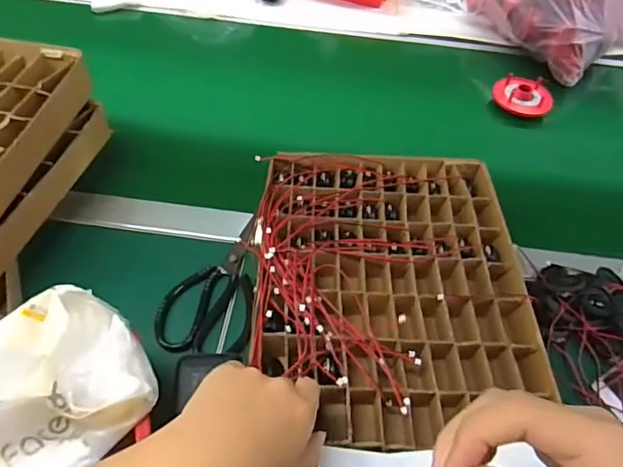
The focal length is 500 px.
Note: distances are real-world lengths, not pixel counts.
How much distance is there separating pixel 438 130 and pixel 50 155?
710 millimetres

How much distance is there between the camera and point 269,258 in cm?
46.9

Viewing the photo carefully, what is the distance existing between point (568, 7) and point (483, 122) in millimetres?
256

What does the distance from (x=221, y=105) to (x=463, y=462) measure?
2.907 ft

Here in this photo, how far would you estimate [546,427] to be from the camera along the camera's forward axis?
0.20m

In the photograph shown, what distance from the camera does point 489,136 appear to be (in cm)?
89.1

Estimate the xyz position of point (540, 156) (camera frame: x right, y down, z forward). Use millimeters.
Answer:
(379, -130, 805)

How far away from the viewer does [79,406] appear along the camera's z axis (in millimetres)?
330

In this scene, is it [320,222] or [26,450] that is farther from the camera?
[320,222]

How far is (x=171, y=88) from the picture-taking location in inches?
36.77

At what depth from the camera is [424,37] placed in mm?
815

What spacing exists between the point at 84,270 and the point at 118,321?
0.798 ft

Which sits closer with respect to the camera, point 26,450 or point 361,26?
point 26,450

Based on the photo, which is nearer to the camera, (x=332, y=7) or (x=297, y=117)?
(x=332, y=7)

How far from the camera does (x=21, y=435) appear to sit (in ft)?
1.18

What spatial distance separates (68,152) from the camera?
494 mm

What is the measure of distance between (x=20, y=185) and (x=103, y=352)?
197mm

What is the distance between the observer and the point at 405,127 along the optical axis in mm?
998

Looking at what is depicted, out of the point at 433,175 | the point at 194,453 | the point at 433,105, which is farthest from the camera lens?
the point at 433,105

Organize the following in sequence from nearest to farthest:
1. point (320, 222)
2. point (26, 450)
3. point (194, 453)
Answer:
point (194, 453) < point (26, 450) < point (320, 222)

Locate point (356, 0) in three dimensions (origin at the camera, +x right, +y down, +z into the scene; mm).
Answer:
(83, -421, 858)

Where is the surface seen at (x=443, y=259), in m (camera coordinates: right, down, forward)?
(0.134, 0.024, 0.505)

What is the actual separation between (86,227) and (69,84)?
16.4cm
